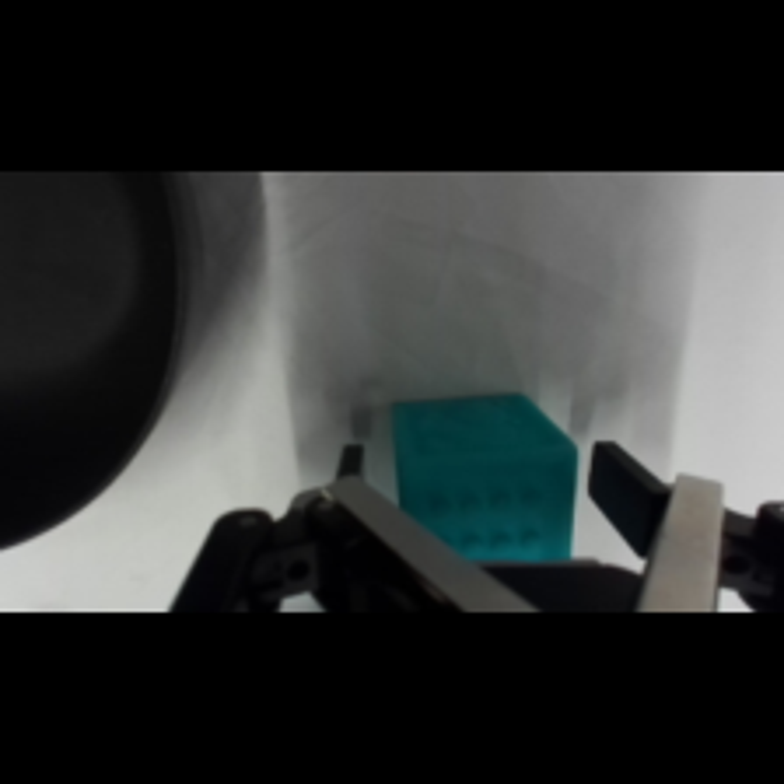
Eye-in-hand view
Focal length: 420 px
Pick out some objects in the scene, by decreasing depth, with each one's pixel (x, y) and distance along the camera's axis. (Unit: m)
- black round pan: [92, 274]; 0.151 m
- teal cube: [495, 481]; 0.127 m

